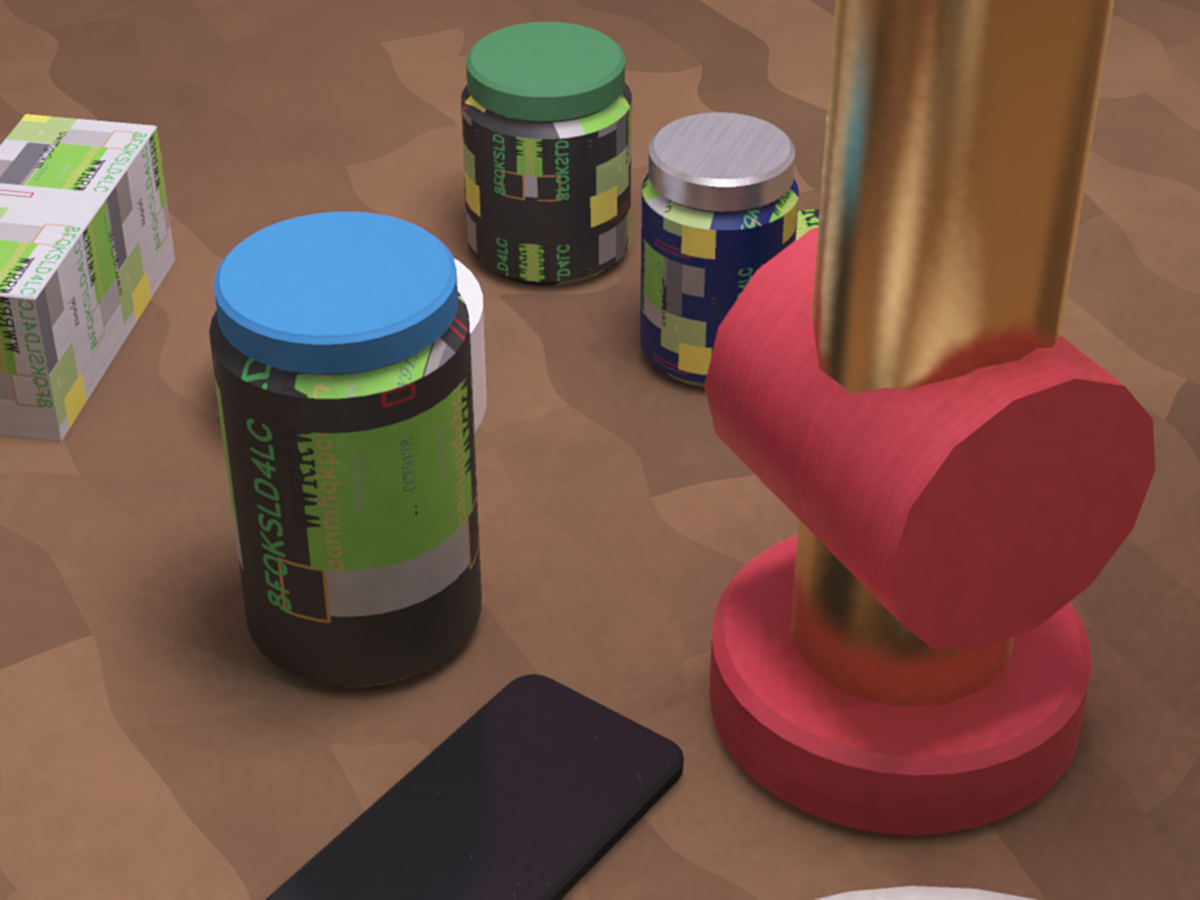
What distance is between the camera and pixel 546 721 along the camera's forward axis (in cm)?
73.5

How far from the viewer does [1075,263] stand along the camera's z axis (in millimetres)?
980

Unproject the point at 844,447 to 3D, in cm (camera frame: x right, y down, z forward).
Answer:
(7.1, -0.1, 63.7)

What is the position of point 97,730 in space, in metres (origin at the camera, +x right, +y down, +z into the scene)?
(-0.171, 0.095, 0.743)

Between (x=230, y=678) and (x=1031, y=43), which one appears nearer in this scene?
(x=1031, y=43)

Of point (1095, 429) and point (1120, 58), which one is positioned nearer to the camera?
point (1095, 429)

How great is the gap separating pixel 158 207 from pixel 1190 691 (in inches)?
18.96

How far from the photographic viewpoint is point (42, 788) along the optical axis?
0.721 m

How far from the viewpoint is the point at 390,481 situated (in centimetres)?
70.3

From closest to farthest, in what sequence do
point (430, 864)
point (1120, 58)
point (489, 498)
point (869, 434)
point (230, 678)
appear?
1. point (869, 434)
2. point (430, 864)
3. point (230, 678)
4. point (489, 498)
5. point (1120, 58)

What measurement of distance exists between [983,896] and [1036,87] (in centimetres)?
24.5

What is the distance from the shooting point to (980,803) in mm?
695

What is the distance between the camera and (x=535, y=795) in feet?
2.321

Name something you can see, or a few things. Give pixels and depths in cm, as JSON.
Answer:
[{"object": "box", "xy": [73, 261], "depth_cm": 86.5}]

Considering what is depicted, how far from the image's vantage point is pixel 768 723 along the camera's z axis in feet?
2.297

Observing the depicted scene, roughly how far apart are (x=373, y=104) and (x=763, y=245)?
31.3 centimetres

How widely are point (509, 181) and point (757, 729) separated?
31.7 cm

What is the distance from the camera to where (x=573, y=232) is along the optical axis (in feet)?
3.097
